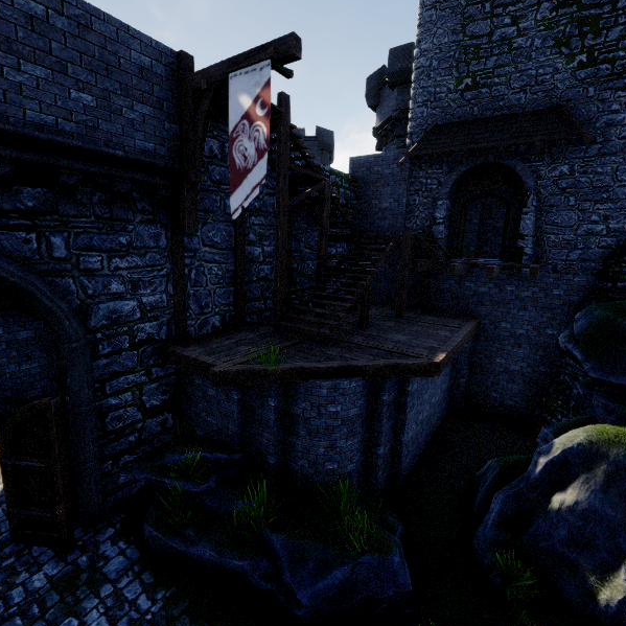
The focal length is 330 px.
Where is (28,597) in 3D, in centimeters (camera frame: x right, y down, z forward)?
(-540, 539, 634)

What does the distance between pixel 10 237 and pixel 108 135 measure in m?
2.66

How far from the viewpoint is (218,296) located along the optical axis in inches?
397

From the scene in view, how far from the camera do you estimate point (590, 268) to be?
12.0 m

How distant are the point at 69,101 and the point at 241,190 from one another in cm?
340

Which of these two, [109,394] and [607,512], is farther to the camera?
[109,394]

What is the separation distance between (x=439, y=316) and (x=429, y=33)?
38.2ft

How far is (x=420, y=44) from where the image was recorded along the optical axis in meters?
13.9

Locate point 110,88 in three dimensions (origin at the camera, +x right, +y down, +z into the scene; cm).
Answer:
(-403, -445, 642)

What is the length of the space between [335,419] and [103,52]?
897 cm

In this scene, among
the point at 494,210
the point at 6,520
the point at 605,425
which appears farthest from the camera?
the point at 494,210

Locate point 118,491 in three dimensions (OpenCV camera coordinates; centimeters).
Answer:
(-490, 449, 839)

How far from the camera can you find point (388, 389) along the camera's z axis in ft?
28.1

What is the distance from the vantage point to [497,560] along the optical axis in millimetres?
6988

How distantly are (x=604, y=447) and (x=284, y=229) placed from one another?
865 cm

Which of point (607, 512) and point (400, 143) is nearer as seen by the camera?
point (607, 512)

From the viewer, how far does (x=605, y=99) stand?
36.5 feet

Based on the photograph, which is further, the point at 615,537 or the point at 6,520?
the point at 6,520

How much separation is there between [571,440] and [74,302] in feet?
35.4

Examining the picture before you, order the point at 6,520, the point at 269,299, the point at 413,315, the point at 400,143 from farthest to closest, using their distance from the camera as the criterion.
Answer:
the point at 400,143
the point at 413,315
the point at 269,299
the point at 6,520

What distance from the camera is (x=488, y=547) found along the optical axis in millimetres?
7254

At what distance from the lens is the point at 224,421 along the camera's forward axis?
854 cm

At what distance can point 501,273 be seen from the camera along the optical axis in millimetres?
13036
